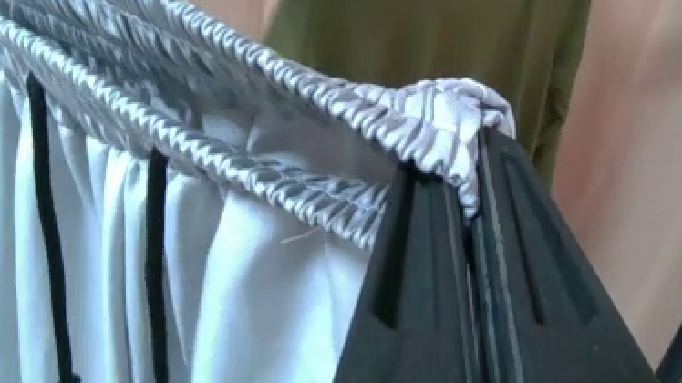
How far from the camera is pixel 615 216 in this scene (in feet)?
2.40

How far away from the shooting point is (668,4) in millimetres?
581

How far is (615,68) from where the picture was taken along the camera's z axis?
64.3 centimetres

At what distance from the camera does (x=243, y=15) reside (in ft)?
2.87

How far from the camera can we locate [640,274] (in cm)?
75.2

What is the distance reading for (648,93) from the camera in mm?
637

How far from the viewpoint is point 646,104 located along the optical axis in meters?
0.64
